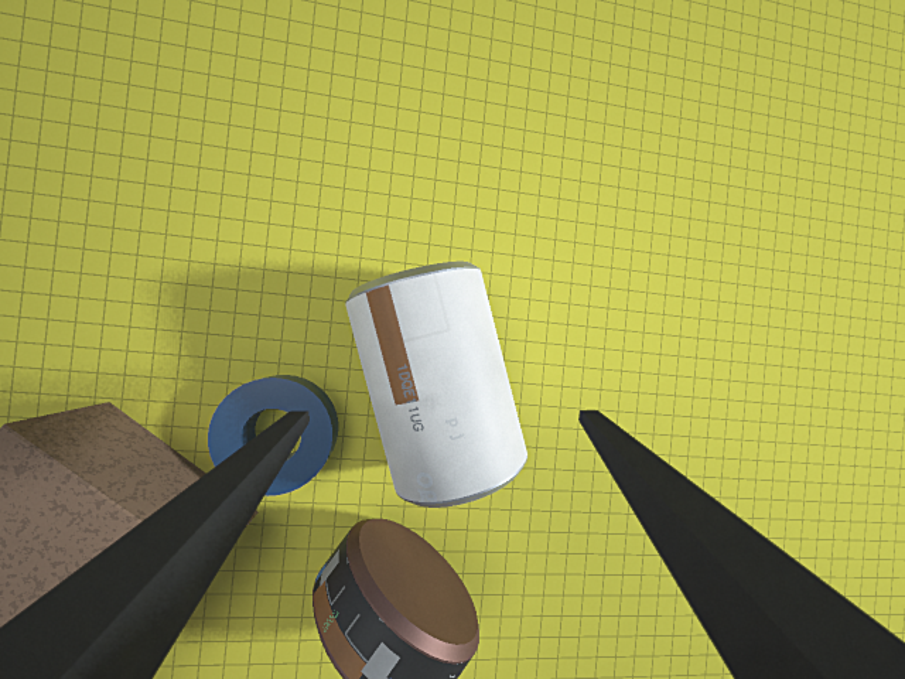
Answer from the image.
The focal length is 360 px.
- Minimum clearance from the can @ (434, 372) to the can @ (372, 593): 26 mm
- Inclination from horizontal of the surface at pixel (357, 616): 36°
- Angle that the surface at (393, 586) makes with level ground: 90°
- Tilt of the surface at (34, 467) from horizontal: 0°
